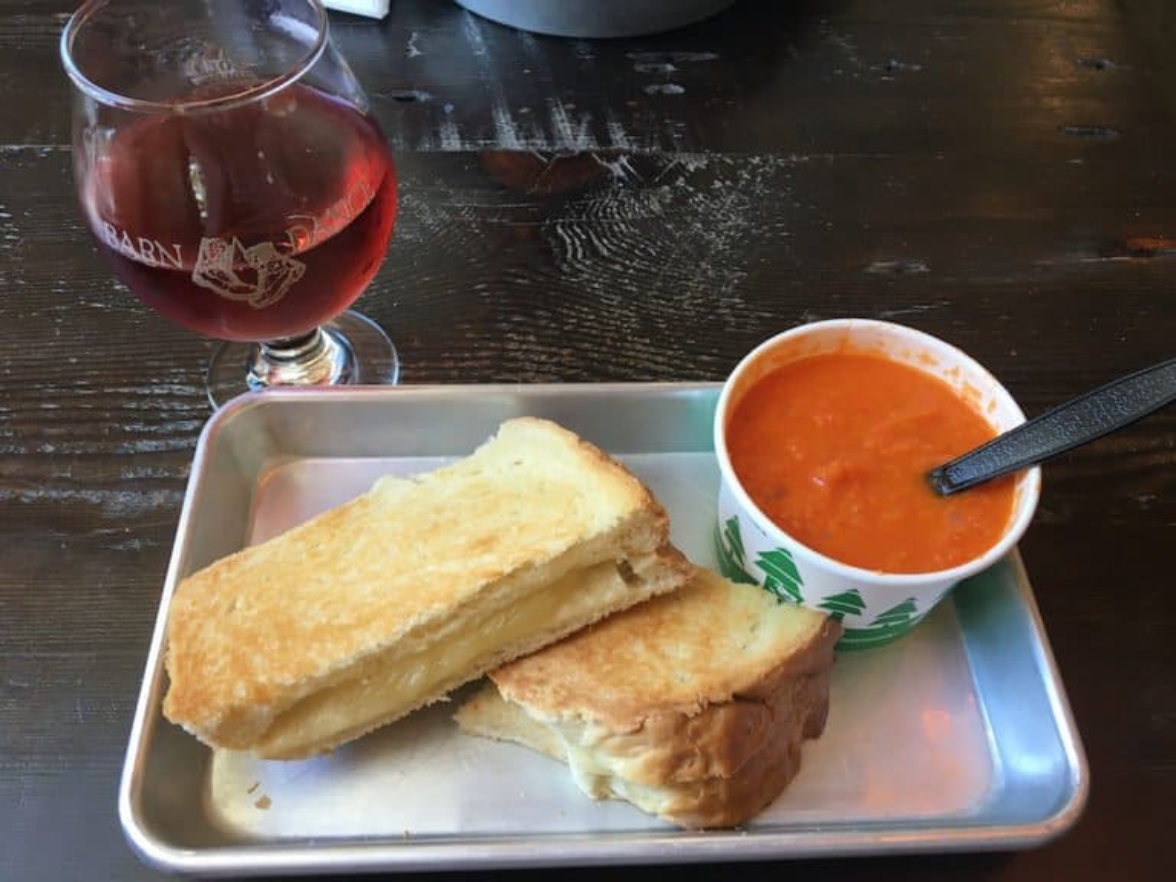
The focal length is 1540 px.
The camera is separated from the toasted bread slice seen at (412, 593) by 45.2 centimetres.
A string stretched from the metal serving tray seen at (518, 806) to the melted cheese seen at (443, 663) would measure 4.8 centimetres.
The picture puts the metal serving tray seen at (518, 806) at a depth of 45.7 centimetres.
